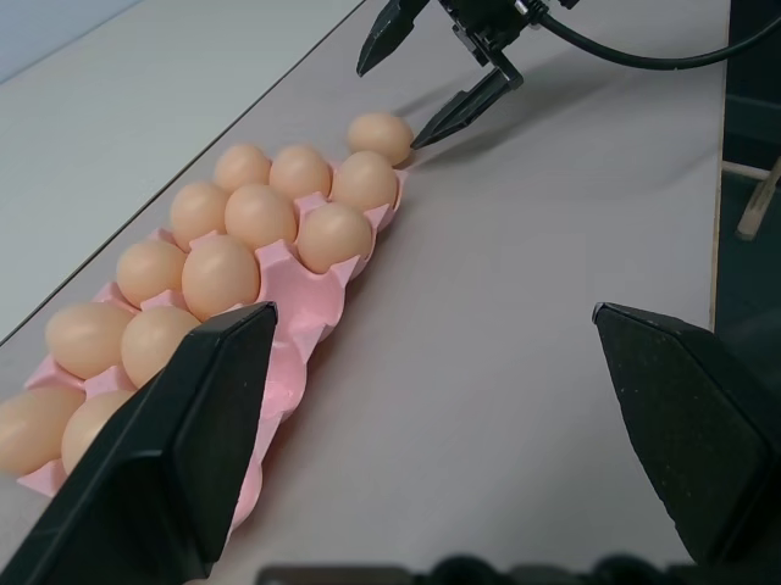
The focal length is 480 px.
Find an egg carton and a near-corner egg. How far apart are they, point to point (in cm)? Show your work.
Egg carton: pixel (308, 297), depth: about 24.2 cm
Near-corner egg: pixel (334, 234), depth: about 24.2 cm
Difference in the image plane: about 3.5 cm
Depth difference = 24.2 - 24.2 = 0.0 cm
Total distance = sqrt(difference in the image plane^2 + depth difference^2) = sqrt(3.5^2 + 0.0^2) = 3.5 cm
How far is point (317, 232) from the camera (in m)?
0.244
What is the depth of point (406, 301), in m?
0.261
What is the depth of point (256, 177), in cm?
29.9
